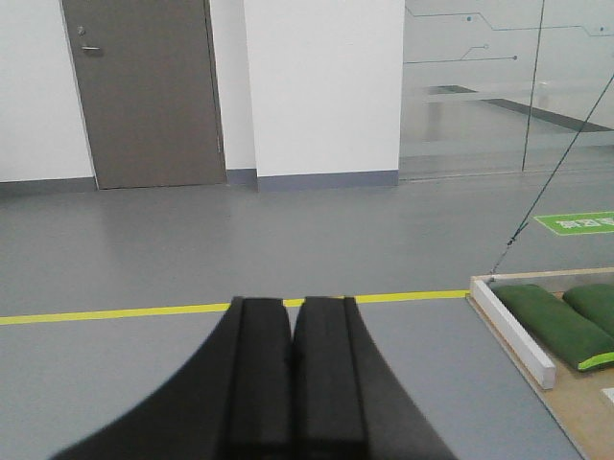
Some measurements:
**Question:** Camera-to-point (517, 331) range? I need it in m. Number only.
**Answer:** 1.48

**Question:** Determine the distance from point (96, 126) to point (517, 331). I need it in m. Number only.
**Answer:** 2.86

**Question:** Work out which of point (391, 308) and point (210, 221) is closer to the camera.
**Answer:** point (391, 308)

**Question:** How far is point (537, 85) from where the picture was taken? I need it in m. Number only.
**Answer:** 3.17

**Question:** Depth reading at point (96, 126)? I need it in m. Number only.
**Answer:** 3.25

